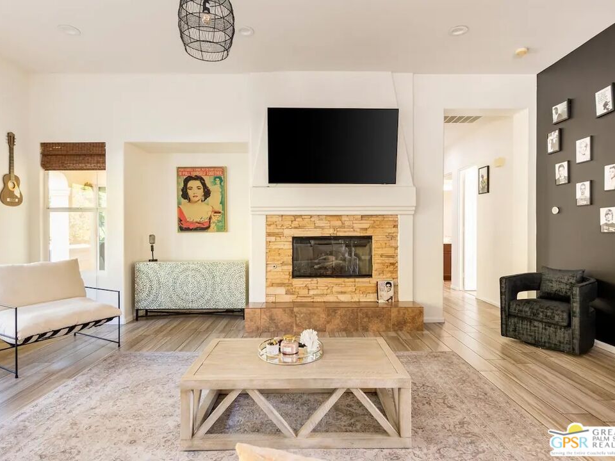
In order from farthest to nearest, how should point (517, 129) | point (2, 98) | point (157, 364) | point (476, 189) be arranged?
point (476, 189) > point (517, 129) > point (2, 98) > point (157, 364)

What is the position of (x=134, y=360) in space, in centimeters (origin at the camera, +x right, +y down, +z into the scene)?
(-152, 114, 312)

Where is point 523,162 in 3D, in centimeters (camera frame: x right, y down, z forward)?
(275, -86, 462)

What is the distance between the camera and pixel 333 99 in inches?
171

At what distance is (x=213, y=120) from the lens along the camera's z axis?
4.43 meters

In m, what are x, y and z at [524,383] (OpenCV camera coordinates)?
(1.62, 1.14, 2.69)

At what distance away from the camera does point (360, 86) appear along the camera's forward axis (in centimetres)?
437

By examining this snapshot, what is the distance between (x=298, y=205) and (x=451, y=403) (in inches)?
103

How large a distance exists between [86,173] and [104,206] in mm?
478

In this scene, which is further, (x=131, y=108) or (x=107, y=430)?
(x=131, y=108)

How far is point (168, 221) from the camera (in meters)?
5.09

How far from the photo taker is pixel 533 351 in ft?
11.0

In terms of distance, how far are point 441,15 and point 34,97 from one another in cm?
472

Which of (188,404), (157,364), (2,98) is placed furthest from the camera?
(2,98)

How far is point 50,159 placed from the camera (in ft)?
14.4

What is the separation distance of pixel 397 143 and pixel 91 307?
12.0 ft

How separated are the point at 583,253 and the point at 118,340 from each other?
15.6 feet

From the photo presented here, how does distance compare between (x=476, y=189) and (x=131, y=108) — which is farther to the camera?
(x=476, y=189)

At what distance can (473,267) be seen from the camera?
6.61 m

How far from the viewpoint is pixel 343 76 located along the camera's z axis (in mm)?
4359

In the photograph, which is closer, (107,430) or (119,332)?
(107,430)

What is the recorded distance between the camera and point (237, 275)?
463 centimetres

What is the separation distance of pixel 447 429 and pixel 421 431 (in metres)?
0.16
